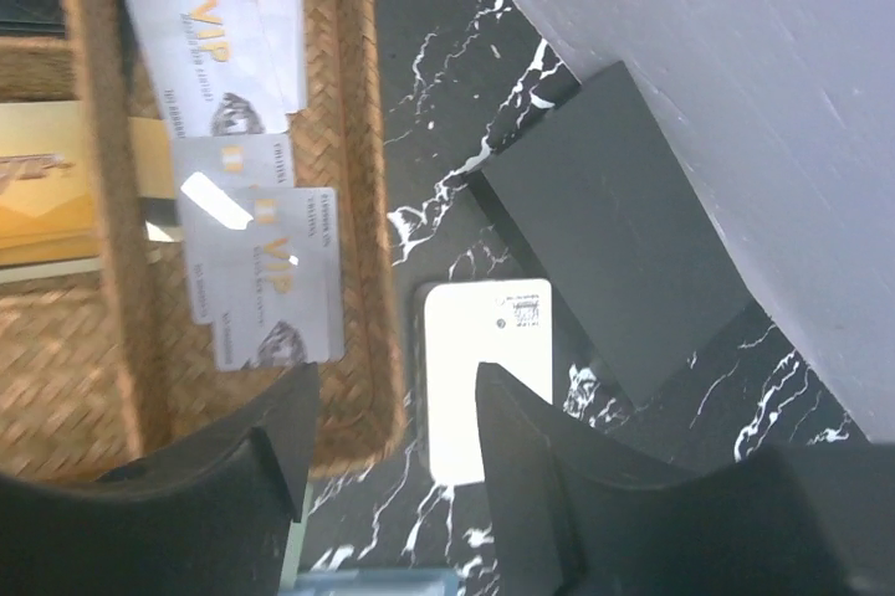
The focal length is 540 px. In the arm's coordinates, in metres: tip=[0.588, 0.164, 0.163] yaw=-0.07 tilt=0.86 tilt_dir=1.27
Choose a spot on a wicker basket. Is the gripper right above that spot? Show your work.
Wicker basket: pixel (45, 378)
Going straight down, the gripper lands at: (333, 332)
Error right in the picture ~ -0.129 m
Error up in the picture ~ -0.017 m
Picture right, in the arm's axes = (cos(yaw), sin(yaw)) = (cos(-0.07), sin(-0.07)) = (0.998, -0.070)
Picture up, in the arm's axes = (-sin(yaw), cos(yaw)) = (0.070, 0.998)
Move = error right * picture right + error up * picture up = -0.129 * (0.998, -0.070) + (-0.017) * (0.070, 0.998) = (-0.130, -0.008) m
New position = tip + move = (0.588, 0.164) + (-0.130, -0.008) = (0.458, 0.156) m
Length of the move = sqrt((-0.130)**2 + (-0.008)**2) = 0.130 m
Lined up (within 0.02 m)? 0.130 >= 0.02, so no
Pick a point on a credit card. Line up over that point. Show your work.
Credit card: pixel (203, 42)
Going straight down, the gripper lands at: (333, 332)
Error right in the picture ~ -0.057 m
Error up in the picture ~ 0.133 m
Picture right, in the arm's axes = (cos(yaw), sin(yaw)) = (cos(-0.07), sin(-0.07)) = (0.998, -0.070)
Picture up, in the arm's axes = (-sin(yaw), cos(yaw)) = (0.070, 0.998)
Move = error right * picture right + error up * picture up = -0.057 * (0.998, -0.070) + 0.133 * (0.070, 0.998) = (-0.048, 0.137) m
New position = tip + move = (0.588, 0.164) + (-0.048, 0.137) = (0.540, 0.301) m
Length of the move = sqrt((-0.048)**2 + 0.137**2) = 0.145 m
Lined up already (within 0.02 m)? 0.145 >= 0.02, so no
